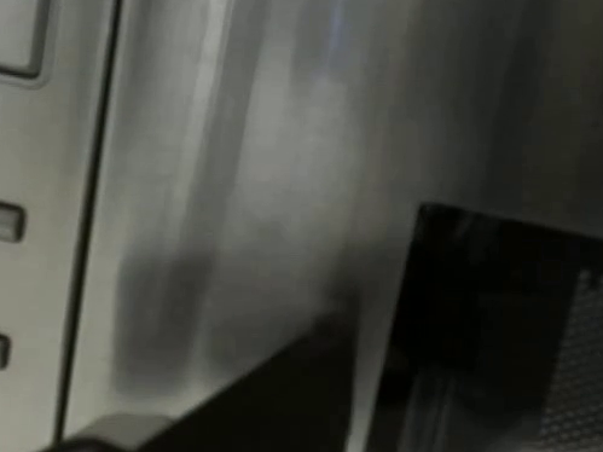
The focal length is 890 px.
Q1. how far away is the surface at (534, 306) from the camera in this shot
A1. 13.4 cm

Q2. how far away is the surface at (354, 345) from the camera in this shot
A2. 13.8 cm

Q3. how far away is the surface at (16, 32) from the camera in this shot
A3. 13.3 cm

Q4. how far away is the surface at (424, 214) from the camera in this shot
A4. 13.2 cm

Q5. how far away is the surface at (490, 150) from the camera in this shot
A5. 12.8 cm

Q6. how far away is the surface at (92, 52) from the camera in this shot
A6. 13.2 cm

